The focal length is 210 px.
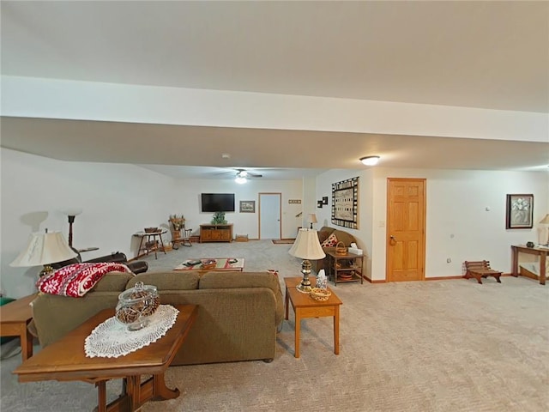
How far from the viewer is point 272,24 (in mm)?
1131

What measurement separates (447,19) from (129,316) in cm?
248

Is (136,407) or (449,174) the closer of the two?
(136,407)

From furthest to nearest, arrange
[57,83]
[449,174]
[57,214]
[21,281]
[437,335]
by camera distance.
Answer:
[449,174] → [57,214] → [21,281] → [437,335] → [57,83]

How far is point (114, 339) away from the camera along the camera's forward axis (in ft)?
4.09

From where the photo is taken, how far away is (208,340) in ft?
6.04

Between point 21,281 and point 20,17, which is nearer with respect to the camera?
point 20,17

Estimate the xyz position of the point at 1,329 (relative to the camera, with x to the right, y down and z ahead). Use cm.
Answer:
(-214, 96, 164)

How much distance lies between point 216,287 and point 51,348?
3.29 feet

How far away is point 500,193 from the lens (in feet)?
14.1

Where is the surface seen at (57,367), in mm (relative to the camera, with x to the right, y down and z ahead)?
(-1059, 791, 1027)

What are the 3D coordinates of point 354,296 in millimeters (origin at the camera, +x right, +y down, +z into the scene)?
(1287, 1452, 3371)

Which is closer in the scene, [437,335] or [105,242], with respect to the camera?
[437,335]

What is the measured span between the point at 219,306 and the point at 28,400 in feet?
4.74

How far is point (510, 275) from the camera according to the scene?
14.3ft

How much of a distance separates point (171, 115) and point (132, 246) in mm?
5109

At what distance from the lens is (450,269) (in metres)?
4.16

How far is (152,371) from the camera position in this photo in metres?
1.07

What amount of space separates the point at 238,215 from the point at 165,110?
691 cm

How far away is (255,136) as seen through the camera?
2072mm

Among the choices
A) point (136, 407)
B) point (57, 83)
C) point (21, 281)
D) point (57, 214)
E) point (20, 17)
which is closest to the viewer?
point (20, 17)

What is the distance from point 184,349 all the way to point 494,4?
3021 millimetres

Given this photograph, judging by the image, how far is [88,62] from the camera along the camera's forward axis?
1.42m
